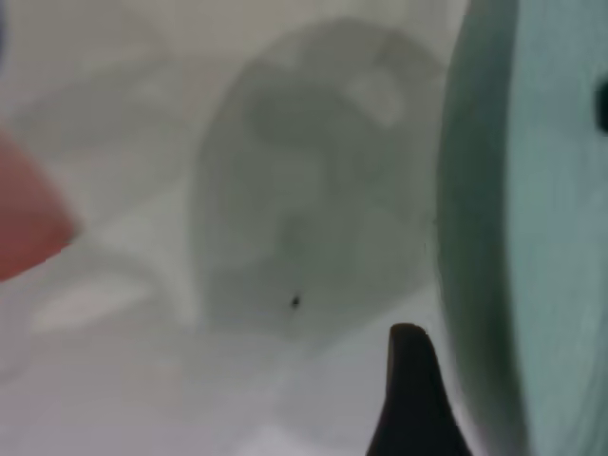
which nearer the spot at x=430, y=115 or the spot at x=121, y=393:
spot at x=121, y=393
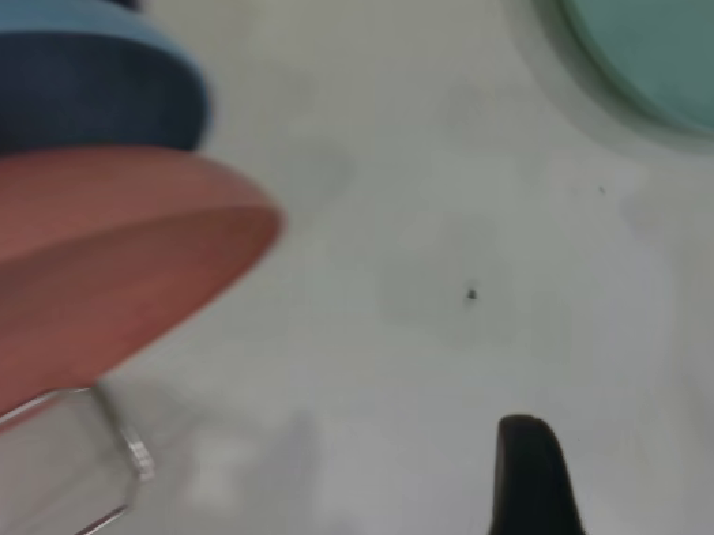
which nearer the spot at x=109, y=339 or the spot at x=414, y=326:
spot at x=109, y=339
